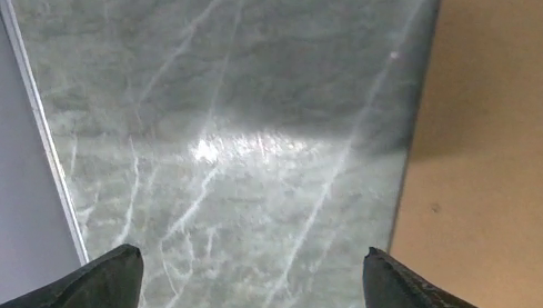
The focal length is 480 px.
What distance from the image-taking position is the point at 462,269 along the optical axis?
20.1cm

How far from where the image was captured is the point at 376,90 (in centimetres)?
16.9

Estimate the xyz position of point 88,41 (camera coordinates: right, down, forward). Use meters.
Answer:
(-0.061, -0.037, 0.164)

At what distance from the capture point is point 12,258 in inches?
7.38

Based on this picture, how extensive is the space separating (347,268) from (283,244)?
0.099ft

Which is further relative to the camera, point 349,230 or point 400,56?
point 349,230

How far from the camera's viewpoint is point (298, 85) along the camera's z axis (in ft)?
0.553

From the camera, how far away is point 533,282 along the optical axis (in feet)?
0.667

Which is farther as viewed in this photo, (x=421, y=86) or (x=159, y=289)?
(x=159, y=289)

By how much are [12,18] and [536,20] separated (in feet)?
0.557

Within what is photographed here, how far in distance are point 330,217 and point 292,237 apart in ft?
0.059

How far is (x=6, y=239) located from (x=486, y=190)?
0.617 feet

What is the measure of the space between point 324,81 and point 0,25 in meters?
0.109

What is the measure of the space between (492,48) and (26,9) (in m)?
0.153

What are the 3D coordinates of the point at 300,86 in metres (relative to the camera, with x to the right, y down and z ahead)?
(0.010, -0.023, 0.169)

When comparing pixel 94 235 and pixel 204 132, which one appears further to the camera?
pixel 94 235

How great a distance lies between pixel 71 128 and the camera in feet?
0.582

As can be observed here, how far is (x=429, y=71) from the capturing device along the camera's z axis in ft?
0.539

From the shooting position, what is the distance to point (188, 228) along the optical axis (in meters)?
0.196

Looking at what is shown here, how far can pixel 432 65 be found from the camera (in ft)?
0.535

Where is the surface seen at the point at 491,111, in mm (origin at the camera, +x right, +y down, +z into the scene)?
(77, -15, 169)
